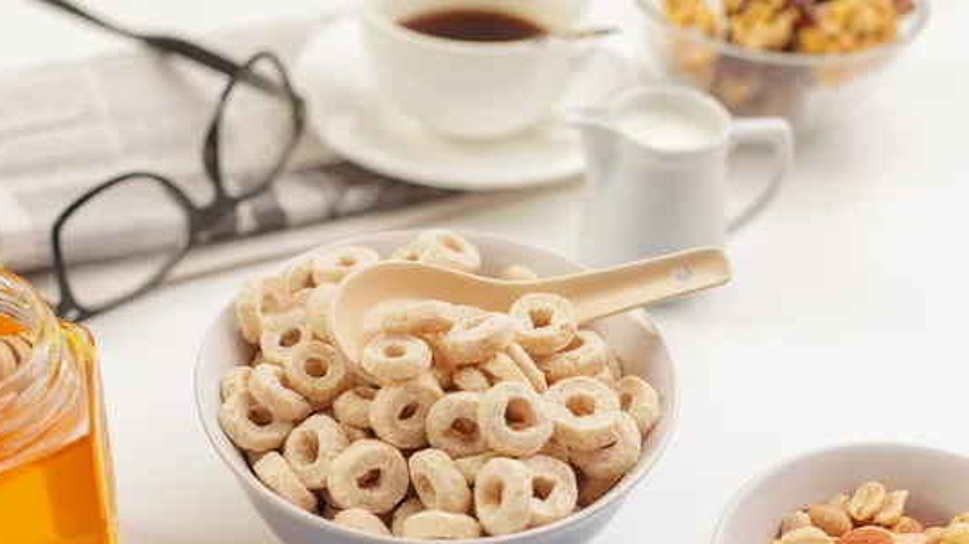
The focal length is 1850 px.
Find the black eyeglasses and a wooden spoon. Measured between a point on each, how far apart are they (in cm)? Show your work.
Black eyeglasses: at (163, 211), depth: about 68.3 cm
Wooden spoon: at (501, 294), depth: about 57.3 cm
Offset across the image: about 12.5 cm
Depth offset = 68.3 - 57.3 = 11.0 cm
Distance = sqrt(offset across the image^2 + depth offset^2) = sqrt(12.5^2 + 11.0^2) = 16.7 cm
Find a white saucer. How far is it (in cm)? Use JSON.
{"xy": [407, 141], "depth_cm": 72.5}
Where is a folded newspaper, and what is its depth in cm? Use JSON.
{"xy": [159, 136], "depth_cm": 72.9}
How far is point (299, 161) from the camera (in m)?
0.72
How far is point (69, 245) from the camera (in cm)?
66.4
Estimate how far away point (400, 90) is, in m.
0.71
